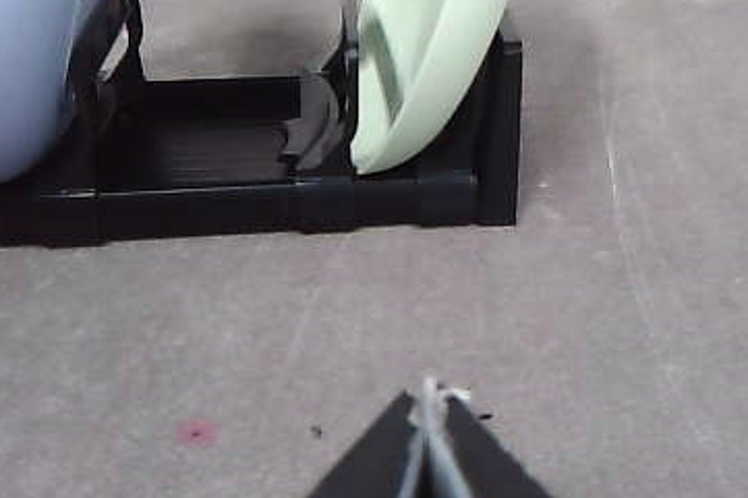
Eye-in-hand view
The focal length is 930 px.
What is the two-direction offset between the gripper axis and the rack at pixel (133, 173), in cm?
13.3 centimeters left and 5.2 centimeters down

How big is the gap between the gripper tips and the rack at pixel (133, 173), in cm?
roughly 31.2 centimeters

